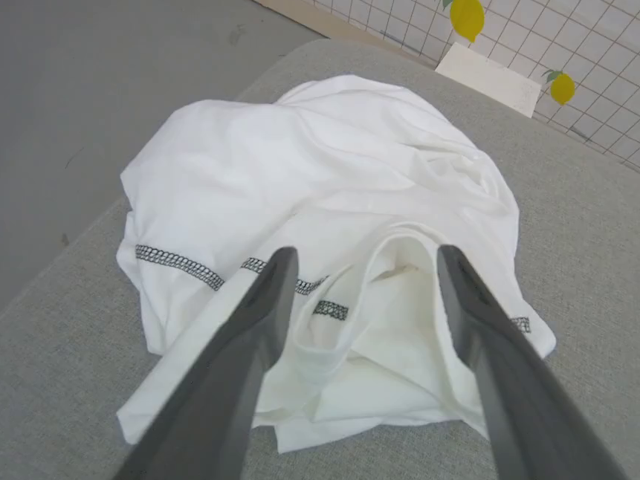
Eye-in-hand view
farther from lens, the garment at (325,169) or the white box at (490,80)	The white box.
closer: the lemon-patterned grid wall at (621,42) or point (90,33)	The lemon-patterned grid wall at (621,42).
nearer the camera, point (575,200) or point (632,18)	Point (575,200).
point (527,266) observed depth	10.1 inches.
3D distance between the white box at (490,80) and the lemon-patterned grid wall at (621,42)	9.5 inches.
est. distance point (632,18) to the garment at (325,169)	29.1 inches.
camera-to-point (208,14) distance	38.7 inches.
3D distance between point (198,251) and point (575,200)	12.0 inches.
